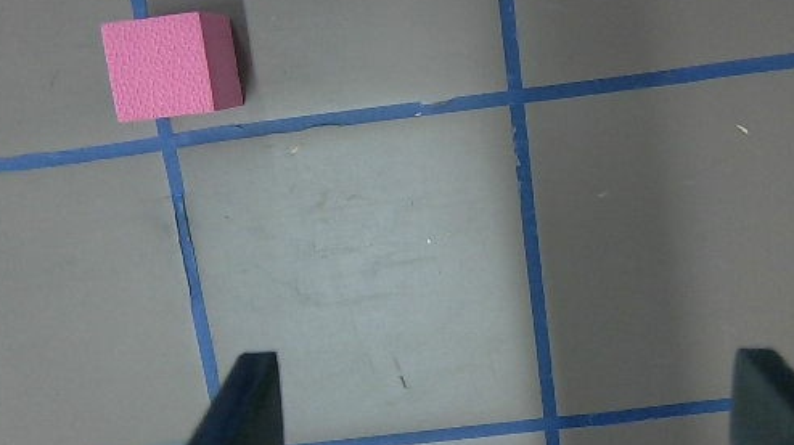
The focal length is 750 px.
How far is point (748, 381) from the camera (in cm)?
13.5
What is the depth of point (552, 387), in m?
0.541
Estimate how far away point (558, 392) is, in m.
0.541
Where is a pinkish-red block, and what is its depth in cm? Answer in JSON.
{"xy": [172, 68], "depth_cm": 44.3}
